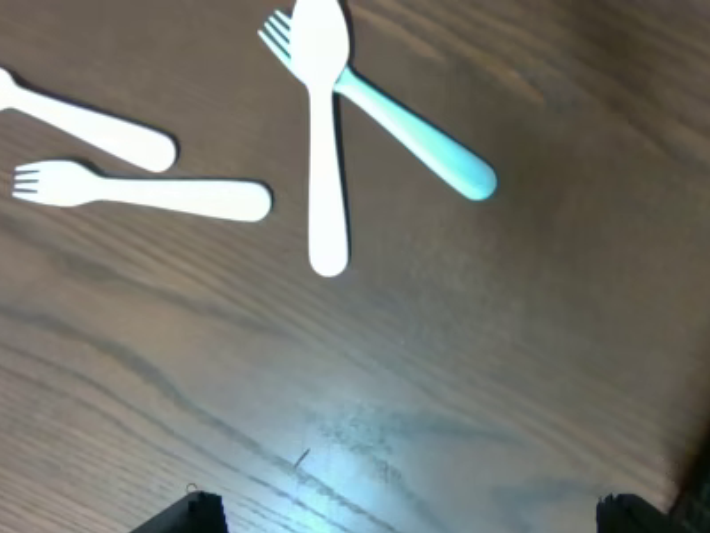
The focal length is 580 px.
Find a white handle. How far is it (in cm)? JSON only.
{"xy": [130, 141], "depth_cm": 34.2}
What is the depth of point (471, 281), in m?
0.332
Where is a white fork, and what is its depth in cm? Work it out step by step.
Location: (55, 183)
Edges: (14, 178), (270, 204)
Size in the image = sqrt((270 - 14)^2 + (204 - 178)^2) = 257 px
Actual size: about 16.0 cm
Distance = focal length * actual size / size in the image = 580 * 16.0 / 257 = 36.1 cm
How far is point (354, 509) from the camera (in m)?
0.337
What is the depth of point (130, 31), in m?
0.344
